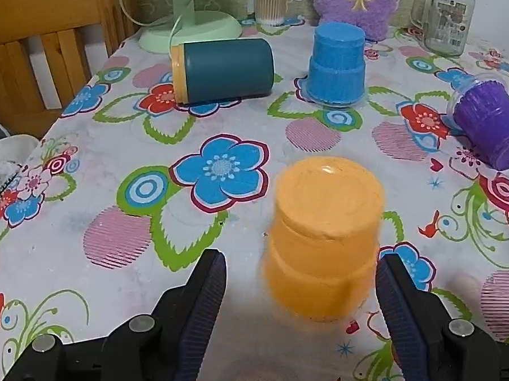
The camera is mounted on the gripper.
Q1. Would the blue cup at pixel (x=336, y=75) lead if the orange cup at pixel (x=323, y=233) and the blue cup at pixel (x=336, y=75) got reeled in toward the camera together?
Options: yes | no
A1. no

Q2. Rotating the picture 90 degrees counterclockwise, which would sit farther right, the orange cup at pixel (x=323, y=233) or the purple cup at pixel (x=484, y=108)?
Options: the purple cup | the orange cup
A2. the orange cup

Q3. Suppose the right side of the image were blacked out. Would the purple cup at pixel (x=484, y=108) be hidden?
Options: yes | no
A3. yes

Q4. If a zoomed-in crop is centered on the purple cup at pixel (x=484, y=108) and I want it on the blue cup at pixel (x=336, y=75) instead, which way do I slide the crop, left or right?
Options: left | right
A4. left

